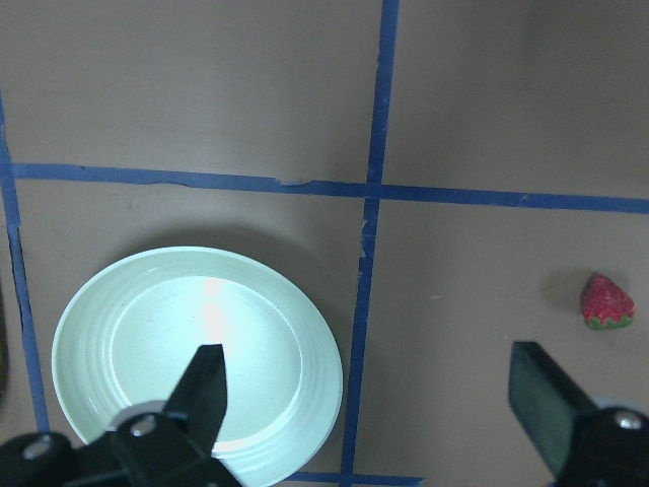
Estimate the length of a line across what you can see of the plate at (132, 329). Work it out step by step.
Real size ~ 19.2 cm
Edges: (60, 321), (341, 396)
Apparent size = sqrt((341 - 60)**2 + (396 - 321)**2) = 291 px
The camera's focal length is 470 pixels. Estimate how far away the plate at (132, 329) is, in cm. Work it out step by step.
Depth = focal length * real size / apparent size = 470 * 19.2 / 291 = 31.0 cm
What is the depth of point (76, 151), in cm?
29.9
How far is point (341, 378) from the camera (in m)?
0.322
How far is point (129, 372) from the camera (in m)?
0.340
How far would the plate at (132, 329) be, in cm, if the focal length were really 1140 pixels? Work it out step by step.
Depth = focal length * real size / apparent size = 1140 * 19.2 / 291 = 75.2 cm
